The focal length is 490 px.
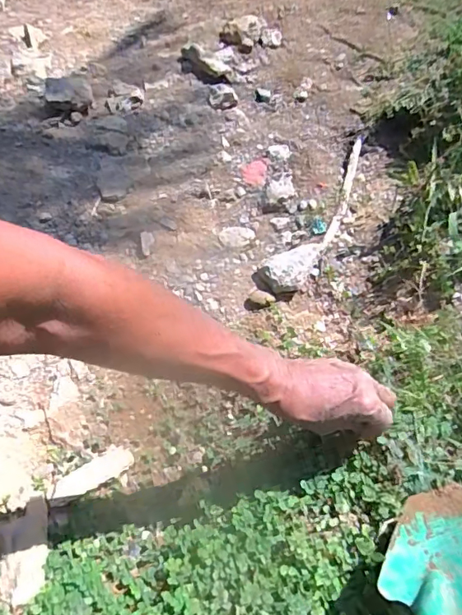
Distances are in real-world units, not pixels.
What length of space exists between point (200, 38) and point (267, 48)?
163mm

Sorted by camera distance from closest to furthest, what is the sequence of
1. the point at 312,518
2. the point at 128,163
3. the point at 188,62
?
the point at 312,518
the point at 128,163
the point at 188,62

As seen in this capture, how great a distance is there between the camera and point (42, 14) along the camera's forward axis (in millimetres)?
1239

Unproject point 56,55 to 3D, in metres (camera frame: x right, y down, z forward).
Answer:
(-0.374, -0.539, 1.090)

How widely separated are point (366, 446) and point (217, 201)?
1.778 ft

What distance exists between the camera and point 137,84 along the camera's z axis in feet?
3.444

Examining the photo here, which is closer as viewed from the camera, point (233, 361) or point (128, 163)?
point (233, 361)

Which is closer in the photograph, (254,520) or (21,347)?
(21,347)

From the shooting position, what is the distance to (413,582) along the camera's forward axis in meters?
0.356

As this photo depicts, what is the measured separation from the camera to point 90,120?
3.262 feet

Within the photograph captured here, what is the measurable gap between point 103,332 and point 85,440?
349 millimetres

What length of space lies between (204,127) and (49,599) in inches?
32.83

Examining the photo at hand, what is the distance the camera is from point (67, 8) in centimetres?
125.7

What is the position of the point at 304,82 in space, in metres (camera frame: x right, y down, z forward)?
(0.154, -0.468, 1.048)

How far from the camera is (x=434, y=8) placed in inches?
43.63

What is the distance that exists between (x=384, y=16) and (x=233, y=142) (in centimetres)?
49.9

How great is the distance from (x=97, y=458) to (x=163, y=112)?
71.7 centimetres

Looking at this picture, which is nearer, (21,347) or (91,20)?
(21,347)

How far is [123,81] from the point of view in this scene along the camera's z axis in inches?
41.71

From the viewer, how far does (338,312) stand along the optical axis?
691 millimetres

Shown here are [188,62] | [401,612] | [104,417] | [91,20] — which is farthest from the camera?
[91,20]

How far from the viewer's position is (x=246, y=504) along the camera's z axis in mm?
440

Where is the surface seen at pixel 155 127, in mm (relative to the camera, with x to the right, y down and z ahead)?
(-146, -347, 967)
